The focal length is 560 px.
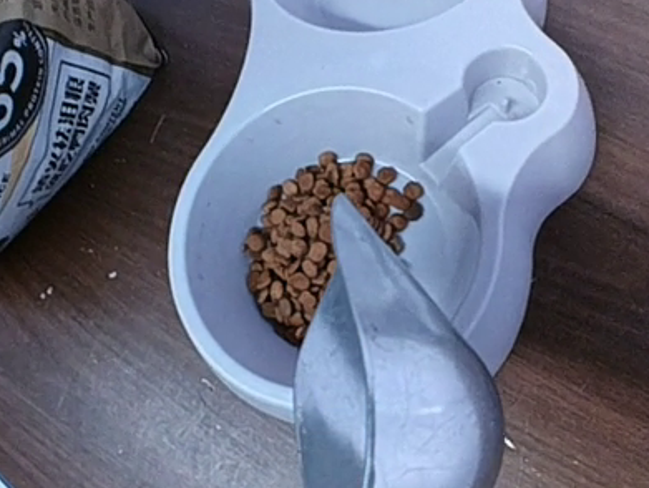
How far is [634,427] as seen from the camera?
0.208 meters

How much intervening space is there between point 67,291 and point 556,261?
0.268 meters

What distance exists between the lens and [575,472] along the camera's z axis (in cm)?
21.2

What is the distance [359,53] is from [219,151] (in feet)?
0.237

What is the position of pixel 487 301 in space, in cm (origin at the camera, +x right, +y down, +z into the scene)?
(5.7, 2.0, 19.2)

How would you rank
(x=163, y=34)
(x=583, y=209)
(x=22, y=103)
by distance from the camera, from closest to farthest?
(x=22, y=103), (x=583, y=209), (x=163, y=34)

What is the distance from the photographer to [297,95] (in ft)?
0.765

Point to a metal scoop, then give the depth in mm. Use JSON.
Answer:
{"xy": [389, 395], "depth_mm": 95}

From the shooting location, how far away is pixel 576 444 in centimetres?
21.4

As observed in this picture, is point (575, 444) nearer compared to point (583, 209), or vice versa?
point (575, 444)

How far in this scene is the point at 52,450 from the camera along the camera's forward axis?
291mm

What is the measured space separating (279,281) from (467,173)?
0.095 meters

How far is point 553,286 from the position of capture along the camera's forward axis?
0.233 m

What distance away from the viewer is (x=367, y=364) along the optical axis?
0.099 metres

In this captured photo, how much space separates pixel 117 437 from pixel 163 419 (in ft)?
0.110

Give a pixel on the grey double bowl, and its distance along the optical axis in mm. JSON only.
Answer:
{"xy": [530, 214], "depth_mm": 219}

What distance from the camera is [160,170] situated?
310mm

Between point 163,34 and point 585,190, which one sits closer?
point 585,190

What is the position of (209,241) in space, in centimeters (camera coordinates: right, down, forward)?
(-5.0, -0.1, 24.5)
